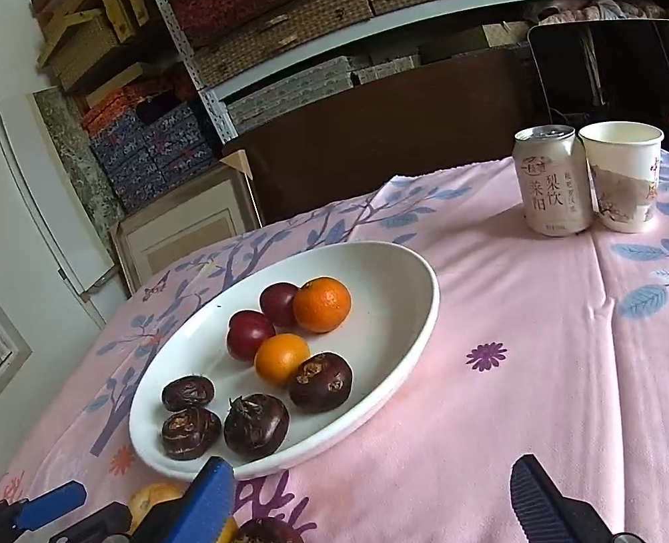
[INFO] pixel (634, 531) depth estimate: 0.11 m
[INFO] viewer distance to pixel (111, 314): 1.44 m
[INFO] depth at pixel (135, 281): 1.45 m
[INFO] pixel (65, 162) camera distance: 1.32 m
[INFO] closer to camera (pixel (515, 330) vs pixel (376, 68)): pixel (515, 330)
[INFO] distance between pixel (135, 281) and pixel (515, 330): 1.49 m
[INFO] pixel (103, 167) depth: 1.48 m
